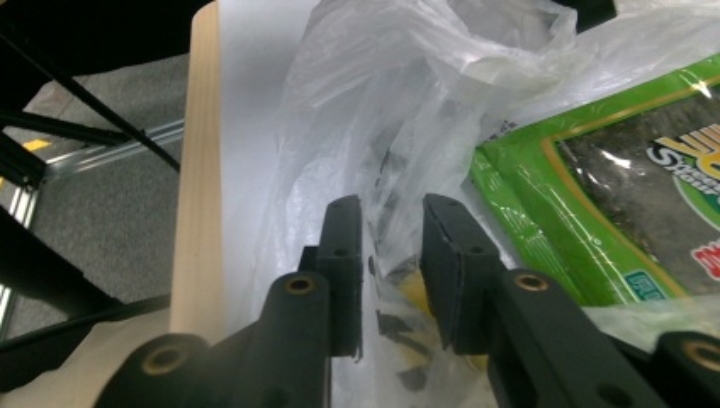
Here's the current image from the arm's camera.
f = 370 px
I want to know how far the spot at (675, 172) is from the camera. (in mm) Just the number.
126
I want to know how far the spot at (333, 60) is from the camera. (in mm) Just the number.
169
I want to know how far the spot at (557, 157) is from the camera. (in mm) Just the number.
134
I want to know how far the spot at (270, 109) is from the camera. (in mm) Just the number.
211
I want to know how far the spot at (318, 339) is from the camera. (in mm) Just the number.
55
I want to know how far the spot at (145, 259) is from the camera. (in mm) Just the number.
932
